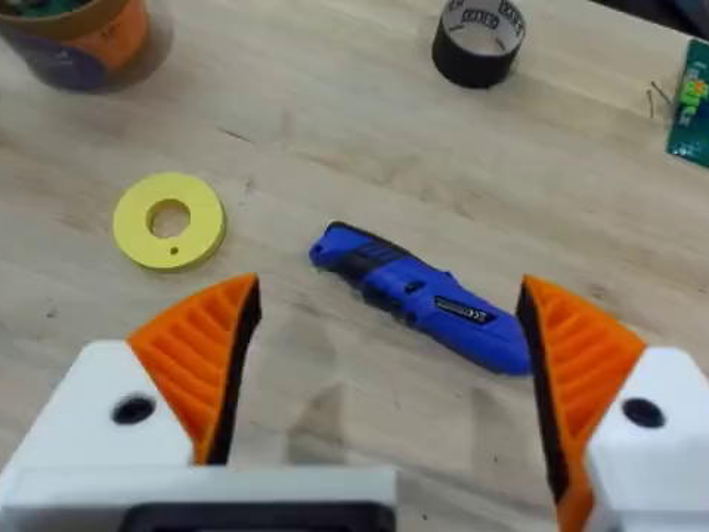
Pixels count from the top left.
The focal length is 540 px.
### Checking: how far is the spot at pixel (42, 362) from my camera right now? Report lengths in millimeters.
Roughly 433 millimeters from the viewpoint.

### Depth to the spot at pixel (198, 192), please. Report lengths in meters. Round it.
Roughly 0.47 meters from the viewpoint.

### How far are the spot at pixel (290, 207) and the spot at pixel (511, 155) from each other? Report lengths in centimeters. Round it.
I get 22 centimeters.

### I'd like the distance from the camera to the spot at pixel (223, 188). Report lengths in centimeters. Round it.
About 49 centimeters from the camera.

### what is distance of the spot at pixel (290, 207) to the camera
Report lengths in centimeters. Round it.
I'd say 49 centimeters.

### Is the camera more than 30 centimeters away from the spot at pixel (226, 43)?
yes

